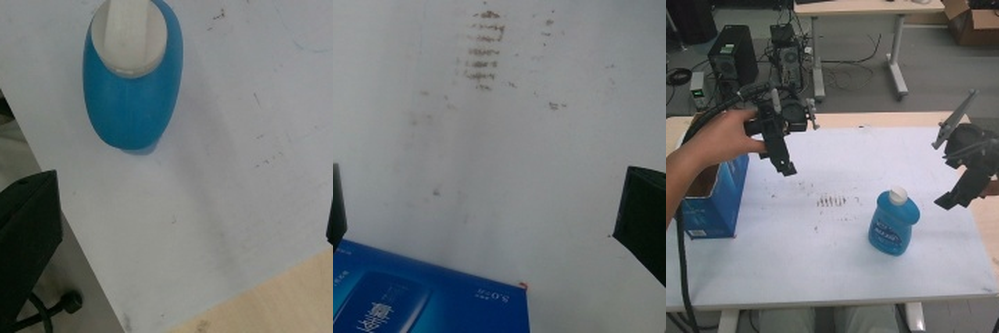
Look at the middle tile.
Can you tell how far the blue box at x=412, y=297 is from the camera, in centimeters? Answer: 26 centimeters
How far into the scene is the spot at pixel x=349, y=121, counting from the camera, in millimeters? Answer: 294 millimeters
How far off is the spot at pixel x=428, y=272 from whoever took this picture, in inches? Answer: 12 inches
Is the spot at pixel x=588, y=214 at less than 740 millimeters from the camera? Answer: yes
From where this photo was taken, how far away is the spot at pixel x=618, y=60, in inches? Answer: 11 inches
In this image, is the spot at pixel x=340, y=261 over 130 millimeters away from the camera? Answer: yes
